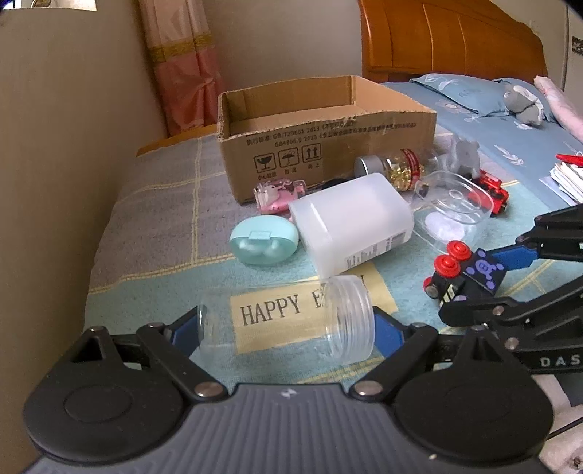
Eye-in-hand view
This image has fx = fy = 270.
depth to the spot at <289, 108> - 18.0 inches
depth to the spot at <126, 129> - 21.2 inches
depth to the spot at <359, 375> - 6.2 inches
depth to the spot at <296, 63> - 43.5 inches
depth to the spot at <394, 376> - 2.5 inches
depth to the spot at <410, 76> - 41.0 inches
